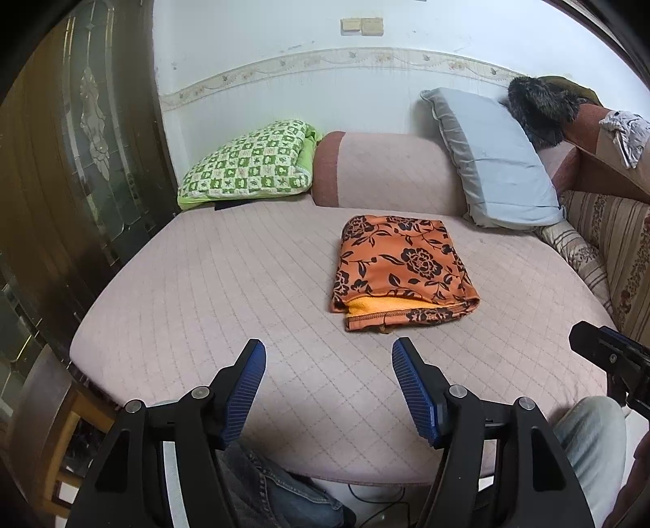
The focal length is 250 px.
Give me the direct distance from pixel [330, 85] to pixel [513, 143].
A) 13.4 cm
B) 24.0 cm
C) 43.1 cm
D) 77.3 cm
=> D
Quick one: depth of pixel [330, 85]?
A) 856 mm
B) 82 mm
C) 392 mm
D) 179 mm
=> A
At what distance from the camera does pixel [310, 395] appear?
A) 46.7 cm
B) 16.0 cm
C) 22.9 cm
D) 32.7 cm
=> D
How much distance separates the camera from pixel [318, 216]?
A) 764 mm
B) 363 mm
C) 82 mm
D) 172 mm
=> A
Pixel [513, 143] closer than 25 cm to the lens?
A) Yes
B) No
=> B
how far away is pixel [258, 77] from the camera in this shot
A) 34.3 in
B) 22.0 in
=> A
